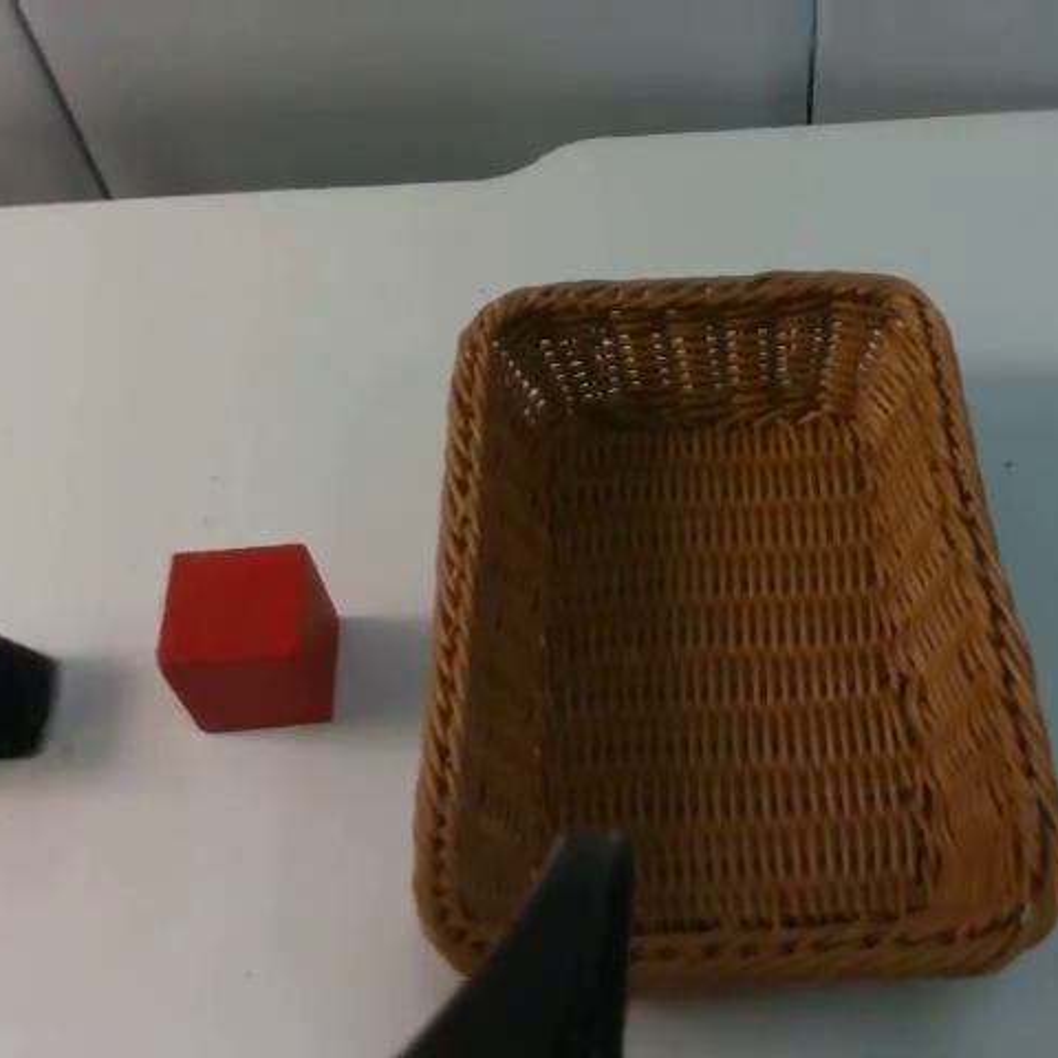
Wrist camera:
estimated width of the basket @ 452,664 = 200 millimeters
the red cube @ 250,635 width, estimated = 69 millimeters
the basket @ 452,664 range from camera = 457 millimeters
